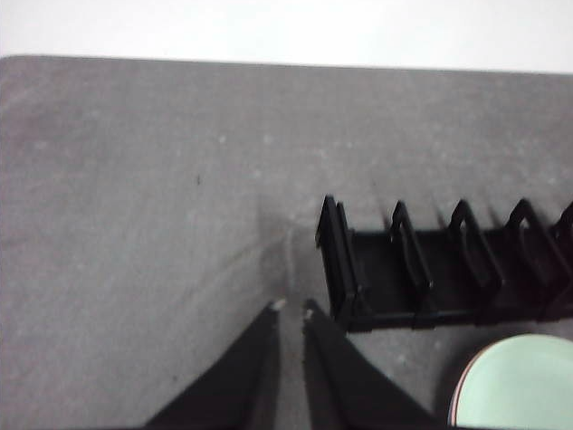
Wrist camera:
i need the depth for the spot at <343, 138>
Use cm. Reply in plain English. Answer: The z-distance from the camera to the spot at <343, 138> is 61.3 centimetres.
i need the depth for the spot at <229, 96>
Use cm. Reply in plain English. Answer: The z-distance from the camera to the spot at <229, 96> is 65.6 centimetres.
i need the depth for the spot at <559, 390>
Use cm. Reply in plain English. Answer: The z-distance from the camera to the spot at <559, 390> is 37.9 centimetres.
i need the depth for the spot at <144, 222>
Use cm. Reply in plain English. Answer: The z-distance from the camera to the spot at <144, 222> is 48.5 centimetres.
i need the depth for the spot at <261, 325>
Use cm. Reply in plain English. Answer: The z-distance from the camera to the spot at <261, 325> is 10.4 centimetres.
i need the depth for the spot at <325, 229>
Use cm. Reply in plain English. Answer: The z-distance from the camera to the spot at <325, 229> is 44.3 centimetres.
